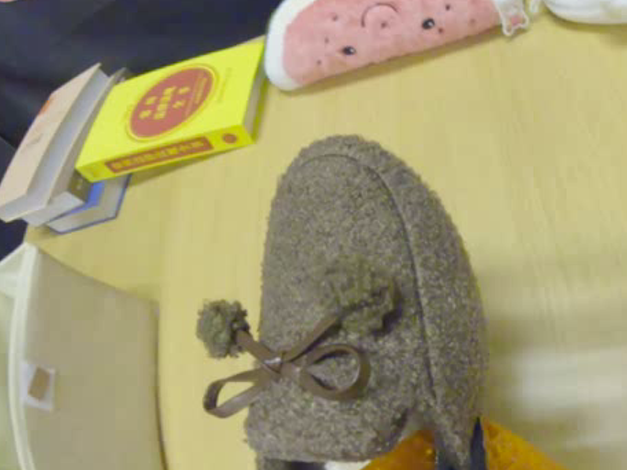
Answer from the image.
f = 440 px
In this image, the depth of the watermelon plush at (391, 10) is roughly 398 mm.
The camera's distance to the yellow box at (173, 110) comes out to 531 mm.
Measured in 3D, the distance from the watermelon plush at (391, 10) to the surface at (539, 434) is 451 mm.
The distance between the lens and the surface at (418, 122) is 416 mm.
Taking depth into account, the surface at (242, 25) and the yellow box at (173, 110) are 345 mm apart.
